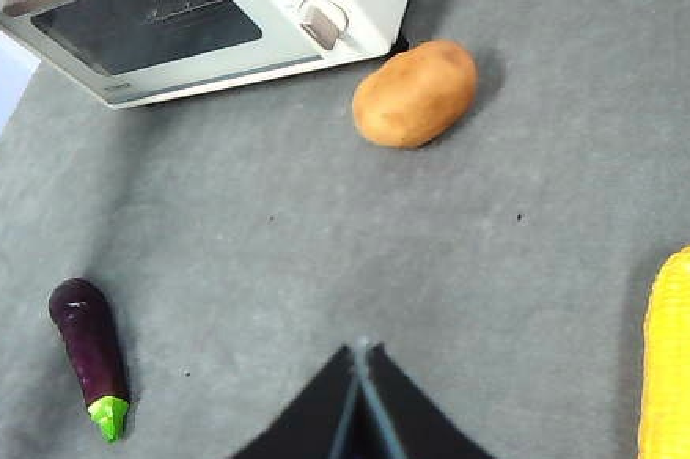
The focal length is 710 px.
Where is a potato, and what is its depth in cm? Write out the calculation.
Location: (422, 91)
Opposite edges: (365, 136), (468, 54)
Size in the image = √((468 − 365)² + (136 − 54)²) = 132 px
Real size ≈ 9.1 cm
Distance = focal length × real size / size in the image = 710 × 9.1 / 132 = 48.9 cm
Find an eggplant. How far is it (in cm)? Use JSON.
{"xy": [79, 308], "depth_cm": 59.4}
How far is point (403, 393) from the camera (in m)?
0.108
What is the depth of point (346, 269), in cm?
50.3
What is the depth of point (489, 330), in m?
0.420
